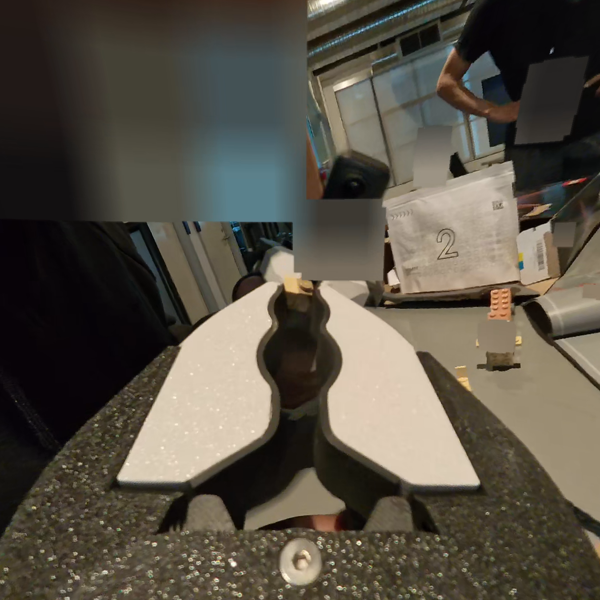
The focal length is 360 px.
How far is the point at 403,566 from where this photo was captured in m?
0.048

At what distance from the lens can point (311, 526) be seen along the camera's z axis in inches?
7.97

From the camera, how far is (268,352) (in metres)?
0.098

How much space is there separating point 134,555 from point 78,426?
0.222 m

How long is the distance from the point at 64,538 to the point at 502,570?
6.6 cm

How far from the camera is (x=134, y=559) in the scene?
4.8 cm

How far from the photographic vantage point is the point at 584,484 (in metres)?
0.177

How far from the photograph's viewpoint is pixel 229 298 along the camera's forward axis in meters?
3.976

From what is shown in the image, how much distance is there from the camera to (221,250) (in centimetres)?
426.8

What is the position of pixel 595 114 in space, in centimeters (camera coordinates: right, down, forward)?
(90.2, -56.3, 112.1)

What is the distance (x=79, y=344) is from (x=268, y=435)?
232 millimetres

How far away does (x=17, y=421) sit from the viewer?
0.623ft

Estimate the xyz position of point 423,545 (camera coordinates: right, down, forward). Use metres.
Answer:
(0.018, 0.035, 0.050)

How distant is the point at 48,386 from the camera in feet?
0.715

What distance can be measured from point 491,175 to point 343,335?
1.421ft

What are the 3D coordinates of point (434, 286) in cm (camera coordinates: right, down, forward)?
(18.8, -1.7, 50.5)

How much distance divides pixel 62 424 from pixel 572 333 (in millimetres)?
384
